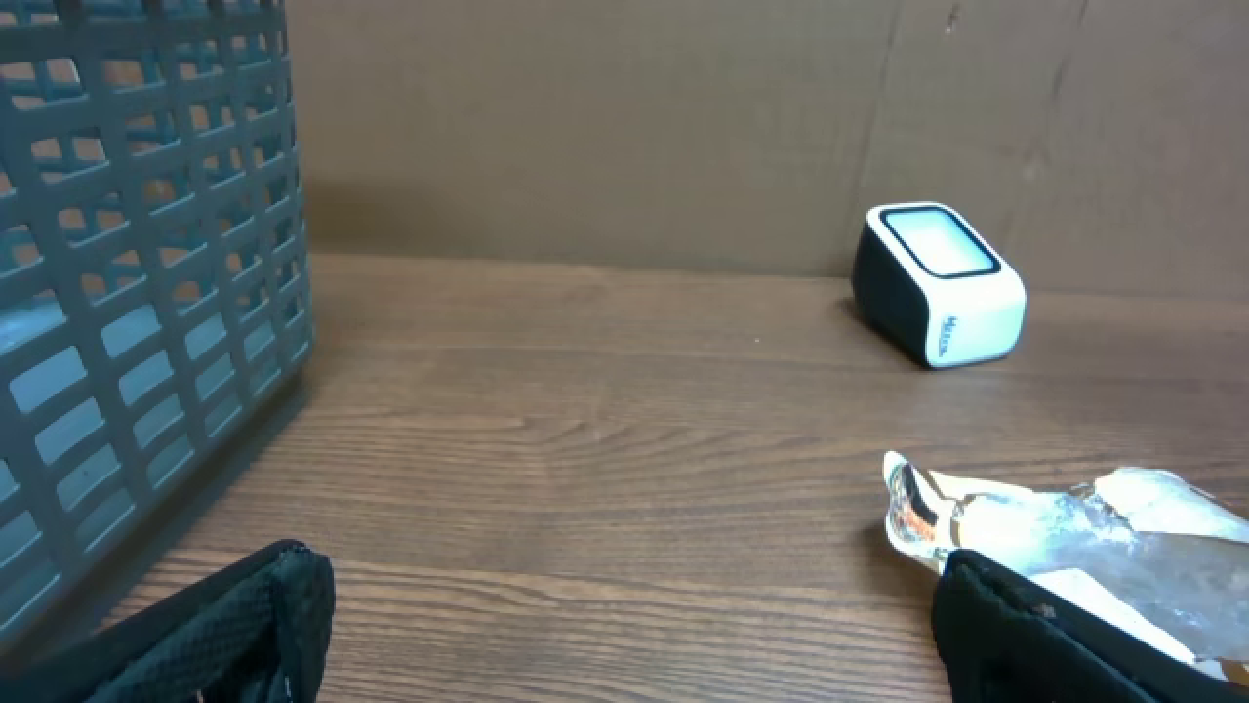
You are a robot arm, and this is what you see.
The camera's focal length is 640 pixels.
**Question:** Is the scanner slimmer than 74 mm? Write 1 for yes and 0 for no.
**Answer:** 0

**Question:** Tell me which way the basket located at (137, 293) should move sideways to be centred in the frame.
**Answer:** Right

**Question:** Assuming the basket located at (137, 293) stays put, should the bag located at (1091, 528) be carried down or up in the picture to reach it?
**Answer:** Up

**Question:** In this photo, which way must the scanner travel vertically to reach the bag located at (1091, 528): up or down?
**Answer:** Down

**Question:** which way would the bag located at (1091, 528) have to go, left or right, to be in the middle of the frame horizontally?
**Answer:** Left

**Question:** in this photo, which way does the basket located at (137, 293) have to slide to end up at the scanner: right or left?
**Answer:** Right

